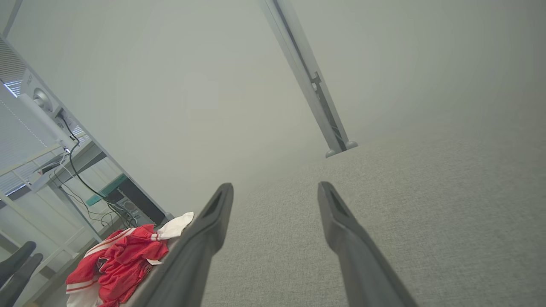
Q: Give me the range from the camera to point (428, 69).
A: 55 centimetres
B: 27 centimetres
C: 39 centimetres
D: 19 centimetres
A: A
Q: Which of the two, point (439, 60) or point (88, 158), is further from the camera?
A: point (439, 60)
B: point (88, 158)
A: B
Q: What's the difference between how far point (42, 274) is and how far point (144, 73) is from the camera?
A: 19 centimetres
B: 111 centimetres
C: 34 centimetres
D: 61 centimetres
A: B
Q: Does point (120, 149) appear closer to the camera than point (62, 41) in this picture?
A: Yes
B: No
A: B
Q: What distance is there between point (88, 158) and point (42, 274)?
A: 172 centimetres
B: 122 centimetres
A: A
